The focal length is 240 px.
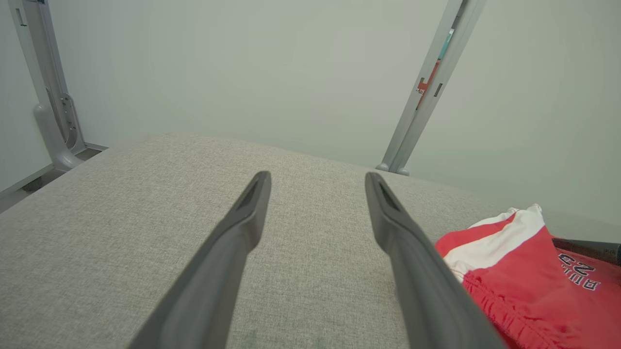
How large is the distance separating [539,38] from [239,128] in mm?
798

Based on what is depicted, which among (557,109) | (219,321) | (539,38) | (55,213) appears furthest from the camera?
(557,109)

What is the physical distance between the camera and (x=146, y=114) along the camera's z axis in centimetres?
70.4

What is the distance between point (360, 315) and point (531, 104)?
2.457 feet

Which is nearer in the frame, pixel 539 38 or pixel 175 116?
pixel 539 38

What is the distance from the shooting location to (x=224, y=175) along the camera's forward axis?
30.2 centimetres

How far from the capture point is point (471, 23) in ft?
1.75

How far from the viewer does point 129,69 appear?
64.2cm

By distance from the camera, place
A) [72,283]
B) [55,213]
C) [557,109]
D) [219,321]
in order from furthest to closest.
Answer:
[557,109] > [55,213] > [72,283] > [219,321]

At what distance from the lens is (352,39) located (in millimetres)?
569

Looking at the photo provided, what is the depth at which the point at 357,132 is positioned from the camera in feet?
2.24

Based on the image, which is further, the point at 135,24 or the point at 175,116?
the point at 175,116

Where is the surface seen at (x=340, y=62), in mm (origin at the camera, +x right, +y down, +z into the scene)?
(78, -262, 596)

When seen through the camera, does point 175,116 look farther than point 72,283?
Yes

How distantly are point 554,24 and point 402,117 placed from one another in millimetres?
393

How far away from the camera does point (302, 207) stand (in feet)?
0.90

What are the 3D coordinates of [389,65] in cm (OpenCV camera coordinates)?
(19.9, -25.4, 59.0)

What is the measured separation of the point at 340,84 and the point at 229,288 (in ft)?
2.03

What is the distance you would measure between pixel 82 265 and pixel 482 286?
0.30 metres

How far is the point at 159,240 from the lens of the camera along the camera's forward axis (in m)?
0.21

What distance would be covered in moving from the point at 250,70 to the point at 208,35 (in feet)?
0.42

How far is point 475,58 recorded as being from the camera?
0.57 m

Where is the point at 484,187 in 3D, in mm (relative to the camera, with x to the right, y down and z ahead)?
(557, 68, 743)
